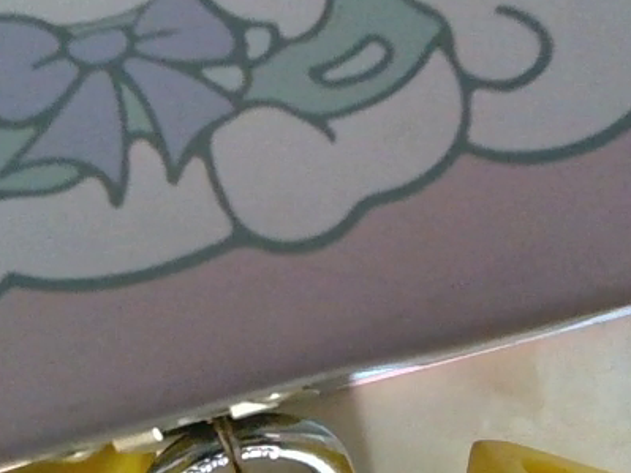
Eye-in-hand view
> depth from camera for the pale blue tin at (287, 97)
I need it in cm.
4.3 centimetres, roughly.
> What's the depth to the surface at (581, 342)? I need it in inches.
Looks like 4.4 inches.
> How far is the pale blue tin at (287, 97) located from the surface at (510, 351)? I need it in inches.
Looks like 3.3 inches.
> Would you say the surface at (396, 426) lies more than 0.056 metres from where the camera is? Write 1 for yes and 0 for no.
1
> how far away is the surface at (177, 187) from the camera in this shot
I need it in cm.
4.2 centimetres.
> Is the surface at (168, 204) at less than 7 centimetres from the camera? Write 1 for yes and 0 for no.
1
